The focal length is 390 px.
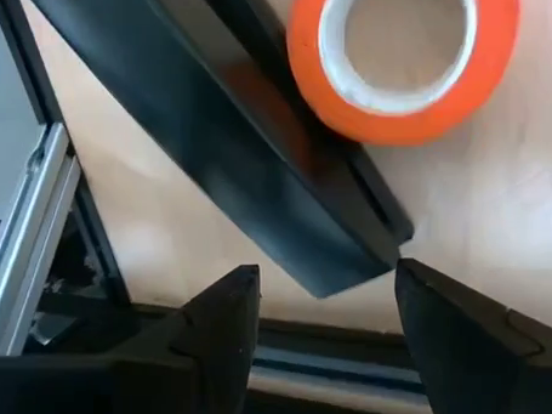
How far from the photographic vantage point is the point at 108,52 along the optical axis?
0.107 metres

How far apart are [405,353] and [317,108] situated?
111 mm

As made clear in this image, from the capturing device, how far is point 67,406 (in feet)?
0.118

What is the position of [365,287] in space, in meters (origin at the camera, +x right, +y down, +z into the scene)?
(0.039, 0.034, 0.166)

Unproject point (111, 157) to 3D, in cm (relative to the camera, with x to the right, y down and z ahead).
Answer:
(-8.2, -2.5, 19.6)

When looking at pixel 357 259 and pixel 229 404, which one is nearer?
pixel 229 404

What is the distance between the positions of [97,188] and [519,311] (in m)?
0.203

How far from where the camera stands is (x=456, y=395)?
0.073m

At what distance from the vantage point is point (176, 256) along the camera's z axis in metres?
0.206

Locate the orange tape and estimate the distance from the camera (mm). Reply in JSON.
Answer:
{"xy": [405, 61], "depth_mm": 126}

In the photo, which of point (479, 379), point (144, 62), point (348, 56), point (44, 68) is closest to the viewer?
point (479, 379)

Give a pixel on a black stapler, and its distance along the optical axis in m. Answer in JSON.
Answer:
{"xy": [227, 125], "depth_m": 0.109}

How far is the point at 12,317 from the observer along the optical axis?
0.589 ft

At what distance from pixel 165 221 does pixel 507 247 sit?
0.497 ft

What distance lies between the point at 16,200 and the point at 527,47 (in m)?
0.217

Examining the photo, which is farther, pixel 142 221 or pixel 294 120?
pixel 142 221

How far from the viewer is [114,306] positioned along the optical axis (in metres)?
0.234

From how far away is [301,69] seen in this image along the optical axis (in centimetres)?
11.7

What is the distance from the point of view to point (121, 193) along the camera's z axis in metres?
0.203
